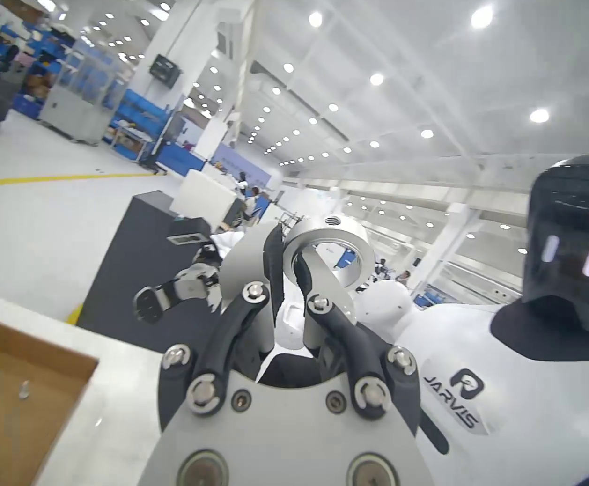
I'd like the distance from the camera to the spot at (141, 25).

The spot at (141, 25) sits about 4.72m away.

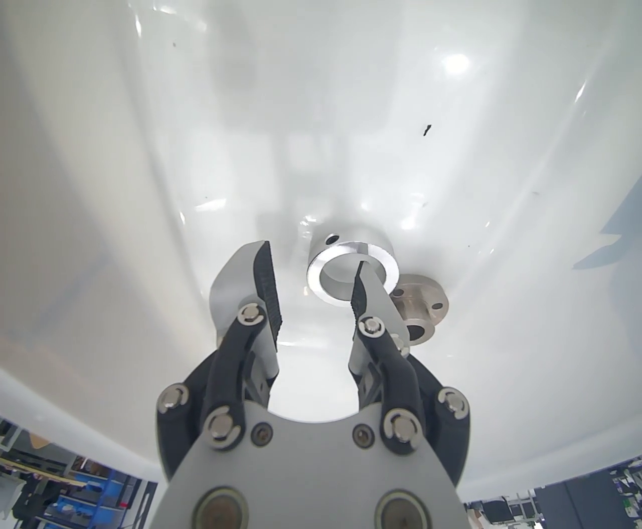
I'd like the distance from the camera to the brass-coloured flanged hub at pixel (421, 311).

The brass-coloured flanged hub at pixel (421, 311) sits about 0.14m away.

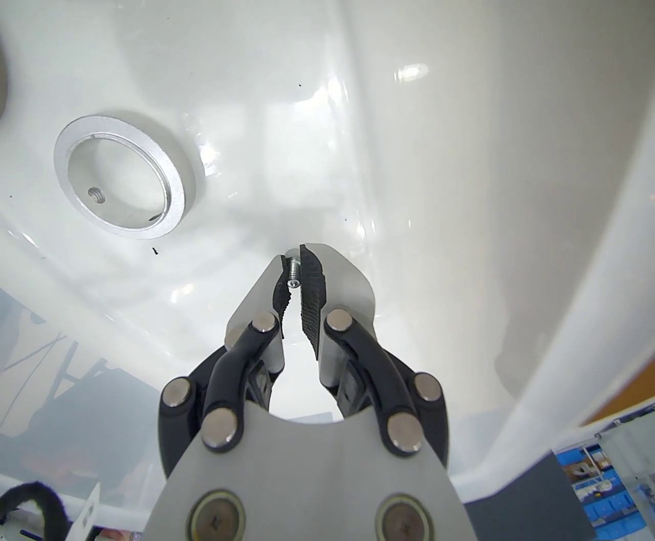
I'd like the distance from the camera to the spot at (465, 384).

The spot at (465, 384) sits about 0.24m away.

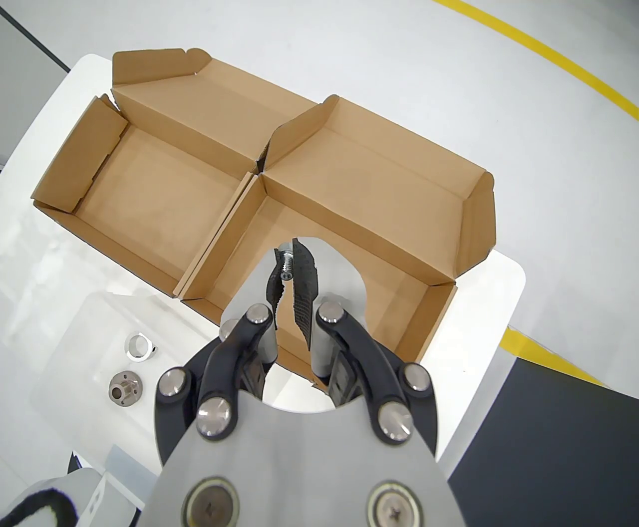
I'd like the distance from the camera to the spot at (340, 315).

The spot at (340, 315) sits about 0.08m away.

